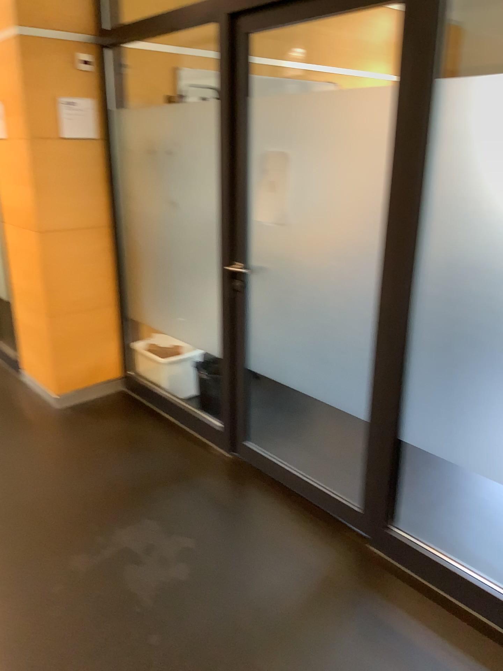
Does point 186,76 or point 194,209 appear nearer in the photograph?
point 194,209

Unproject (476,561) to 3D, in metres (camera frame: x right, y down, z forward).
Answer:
(0.89, 0.91, 2.19)

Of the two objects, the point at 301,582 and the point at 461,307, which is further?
the point at 301,582

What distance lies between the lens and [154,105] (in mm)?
3273

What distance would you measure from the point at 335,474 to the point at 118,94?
2408mm

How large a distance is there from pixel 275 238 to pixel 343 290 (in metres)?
0.44

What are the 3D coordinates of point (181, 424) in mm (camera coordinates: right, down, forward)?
(-405, 560, 3244)

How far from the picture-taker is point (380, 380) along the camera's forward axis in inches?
83.6

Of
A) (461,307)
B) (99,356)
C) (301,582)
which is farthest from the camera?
(99,356)

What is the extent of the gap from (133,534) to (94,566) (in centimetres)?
22

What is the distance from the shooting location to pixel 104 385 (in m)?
3.60

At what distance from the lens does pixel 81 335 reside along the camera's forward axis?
3.50m

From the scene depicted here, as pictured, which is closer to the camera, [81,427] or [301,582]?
[301,582]

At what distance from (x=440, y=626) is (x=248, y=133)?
2044 millimetres

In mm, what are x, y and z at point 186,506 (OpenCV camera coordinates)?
(-292, 804, 2527)

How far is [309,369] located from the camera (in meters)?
2.44

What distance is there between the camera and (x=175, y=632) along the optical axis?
6.16 feet

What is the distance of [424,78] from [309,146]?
51 cm

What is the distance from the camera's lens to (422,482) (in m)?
2.53

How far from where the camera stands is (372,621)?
192 centimetres

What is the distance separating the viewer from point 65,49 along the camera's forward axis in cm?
304

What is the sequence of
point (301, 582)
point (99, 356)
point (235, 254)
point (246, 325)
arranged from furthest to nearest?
1. point (99, 356)
2. point (246, 325)
3. point (235, 254)
4. point (301, 582)

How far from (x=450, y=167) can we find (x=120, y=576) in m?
1.85
